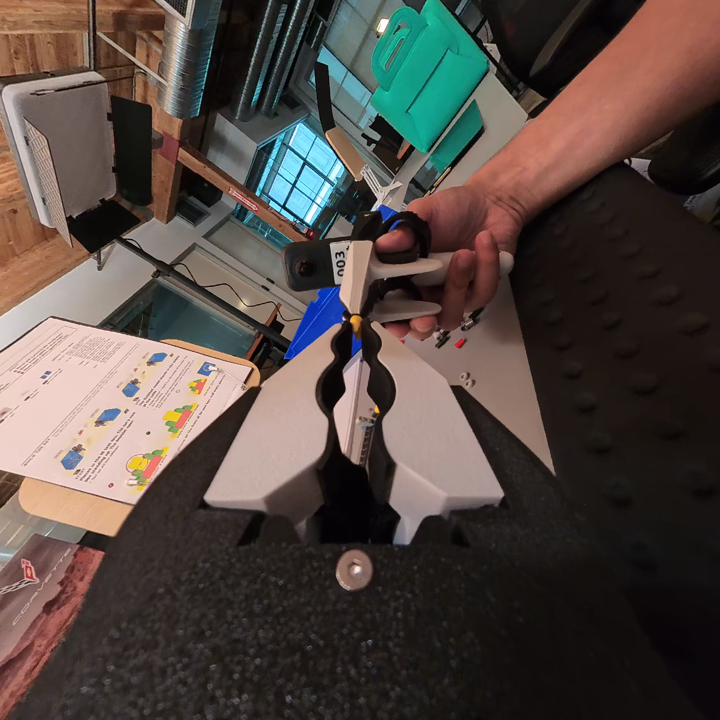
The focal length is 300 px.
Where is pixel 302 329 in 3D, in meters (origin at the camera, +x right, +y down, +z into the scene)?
(-0.127, -0.066, 0.665)

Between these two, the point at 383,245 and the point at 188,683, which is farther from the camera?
the point at 383,245

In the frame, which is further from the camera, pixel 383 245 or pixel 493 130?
pixel 493 130

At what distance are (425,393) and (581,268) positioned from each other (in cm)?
17.6

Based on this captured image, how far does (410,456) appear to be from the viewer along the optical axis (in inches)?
2.89

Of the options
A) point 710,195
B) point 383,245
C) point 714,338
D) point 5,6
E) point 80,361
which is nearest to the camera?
point 714,338

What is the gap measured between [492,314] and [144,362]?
622 mm

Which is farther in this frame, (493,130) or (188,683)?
(493,130)

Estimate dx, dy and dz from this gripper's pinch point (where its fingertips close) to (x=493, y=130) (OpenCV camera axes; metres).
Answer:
(0.258, -0.429, 0.431)

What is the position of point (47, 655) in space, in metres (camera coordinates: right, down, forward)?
(-0.314, 0.297, 0.303)

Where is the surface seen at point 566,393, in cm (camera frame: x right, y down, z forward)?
(11.0, 1.8, 16.1)

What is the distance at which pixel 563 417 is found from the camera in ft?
0.51

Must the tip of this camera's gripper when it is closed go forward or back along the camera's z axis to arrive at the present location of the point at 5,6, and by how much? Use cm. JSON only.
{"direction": "forward", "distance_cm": 169.2}

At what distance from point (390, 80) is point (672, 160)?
1062mm

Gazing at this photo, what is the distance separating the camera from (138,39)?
3155 millimetres

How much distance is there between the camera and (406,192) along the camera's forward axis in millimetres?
1024

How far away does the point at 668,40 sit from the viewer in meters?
0.19

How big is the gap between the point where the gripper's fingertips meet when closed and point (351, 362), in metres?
0.39

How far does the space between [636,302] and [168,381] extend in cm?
65.5

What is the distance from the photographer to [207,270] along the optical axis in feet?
16.37

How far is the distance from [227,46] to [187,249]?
2.73 m

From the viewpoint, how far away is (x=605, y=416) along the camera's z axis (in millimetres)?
139

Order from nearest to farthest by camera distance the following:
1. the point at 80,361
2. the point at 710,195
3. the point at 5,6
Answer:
the point at 710,195
the point at 80,361
the point at 5,6

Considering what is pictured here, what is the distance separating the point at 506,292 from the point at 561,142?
0.12 m

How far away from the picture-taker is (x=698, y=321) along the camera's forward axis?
128mm

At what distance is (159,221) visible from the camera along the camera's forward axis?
15.834 ft

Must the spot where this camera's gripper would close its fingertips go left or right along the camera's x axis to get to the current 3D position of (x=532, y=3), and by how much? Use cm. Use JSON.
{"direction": "right", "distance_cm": 47.1}
